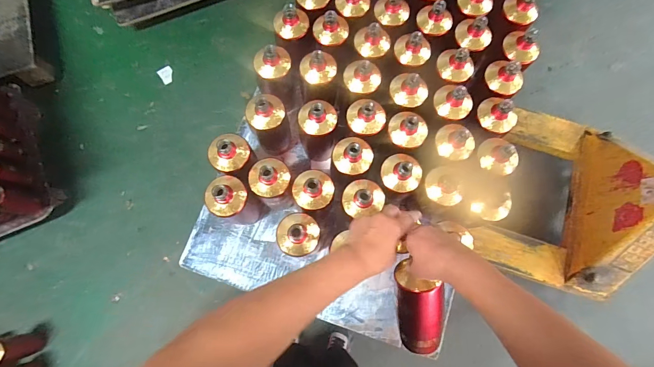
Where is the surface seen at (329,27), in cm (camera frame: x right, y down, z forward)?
(0.5, -32.7, 68.0)

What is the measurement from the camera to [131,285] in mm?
1295

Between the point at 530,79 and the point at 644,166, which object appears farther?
the point at 530,79

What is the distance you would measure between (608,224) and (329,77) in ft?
3.70

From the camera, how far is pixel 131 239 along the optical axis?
1315 millimetres

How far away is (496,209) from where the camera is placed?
23.20 inches

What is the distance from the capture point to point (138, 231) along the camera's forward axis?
1.32 meters

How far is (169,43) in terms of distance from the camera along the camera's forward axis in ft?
5.05

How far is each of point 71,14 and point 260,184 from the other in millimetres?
1724

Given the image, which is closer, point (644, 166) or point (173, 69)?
point (644, 166)

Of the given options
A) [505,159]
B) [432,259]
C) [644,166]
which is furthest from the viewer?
[644,166]

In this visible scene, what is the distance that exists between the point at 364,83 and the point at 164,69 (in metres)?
1.21

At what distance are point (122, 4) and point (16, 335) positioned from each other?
137.4 centimetres

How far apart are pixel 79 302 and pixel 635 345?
2255mm

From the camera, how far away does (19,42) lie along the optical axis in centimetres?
136.4

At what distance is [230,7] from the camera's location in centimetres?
159.6

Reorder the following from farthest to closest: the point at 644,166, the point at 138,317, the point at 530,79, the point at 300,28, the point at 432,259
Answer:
the point at 530,79 → the point at 138,317 → the point at 644,166 → the point at 300,28 → the point at 432,259

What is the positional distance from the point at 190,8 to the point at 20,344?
5.098ft

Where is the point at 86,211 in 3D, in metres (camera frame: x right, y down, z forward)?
(-0.965, 0.112, 1.302)

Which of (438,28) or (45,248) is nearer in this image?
(438,28)

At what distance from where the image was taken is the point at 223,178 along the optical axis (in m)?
0.59

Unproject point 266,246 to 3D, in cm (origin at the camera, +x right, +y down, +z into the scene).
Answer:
(-13.7, 14.4, 73.7)

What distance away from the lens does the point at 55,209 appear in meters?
1.25
